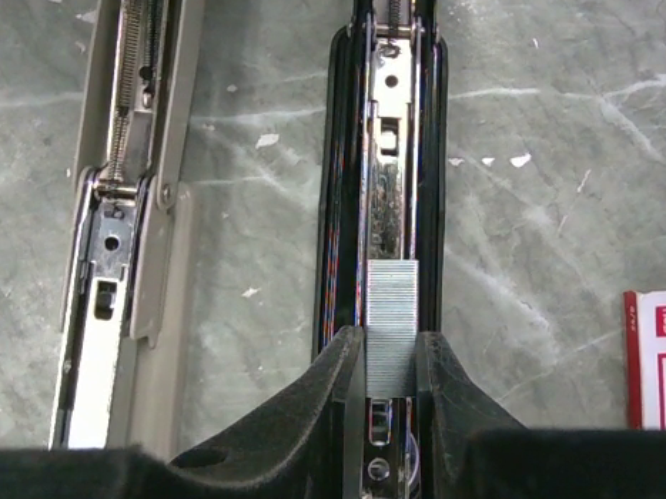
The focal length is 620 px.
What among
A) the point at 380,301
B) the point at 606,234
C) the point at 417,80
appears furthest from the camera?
the point at 606,234

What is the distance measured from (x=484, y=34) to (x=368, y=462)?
5.48 inches

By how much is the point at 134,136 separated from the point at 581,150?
0.14 m

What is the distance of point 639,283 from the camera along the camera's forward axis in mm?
195

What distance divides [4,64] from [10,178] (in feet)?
0.12

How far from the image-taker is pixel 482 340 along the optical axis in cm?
19.7

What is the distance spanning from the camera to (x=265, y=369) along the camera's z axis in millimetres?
202

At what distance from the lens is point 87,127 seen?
0.592 feet

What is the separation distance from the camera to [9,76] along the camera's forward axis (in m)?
0.21

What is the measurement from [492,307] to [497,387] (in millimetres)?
26

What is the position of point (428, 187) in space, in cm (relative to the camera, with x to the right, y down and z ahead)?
(2.9, -1.8, 18.3)

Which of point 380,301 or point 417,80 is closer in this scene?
point 380,301

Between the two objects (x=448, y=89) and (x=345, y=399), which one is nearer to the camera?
(x=345, y=399)

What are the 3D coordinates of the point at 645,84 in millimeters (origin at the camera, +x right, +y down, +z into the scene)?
(105, -56, 197)

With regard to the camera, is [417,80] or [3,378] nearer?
[417,80]

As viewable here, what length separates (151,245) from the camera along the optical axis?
0.18 metres

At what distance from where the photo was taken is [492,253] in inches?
7.80

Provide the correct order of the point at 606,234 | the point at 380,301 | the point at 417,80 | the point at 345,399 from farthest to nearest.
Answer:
the point at 606,234
the point at 417,80
the point at 380,301
the point at 345,399

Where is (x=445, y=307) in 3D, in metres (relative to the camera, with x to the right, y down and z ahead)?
(0.037, 0.019, 0.198)

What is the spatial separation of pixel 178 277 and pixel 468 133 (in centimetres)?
10.2

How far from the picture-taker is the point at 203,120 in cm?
20.6

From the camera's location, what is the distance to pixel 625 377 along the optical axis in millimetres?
194
